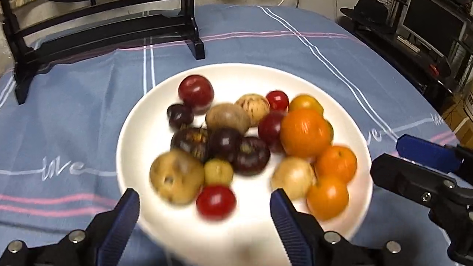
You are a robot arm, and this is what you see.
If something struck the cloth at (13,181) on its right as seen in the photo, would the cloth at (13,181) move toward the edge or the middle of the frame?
the edge
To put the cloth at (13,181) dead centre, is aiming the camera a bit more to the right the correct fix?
no
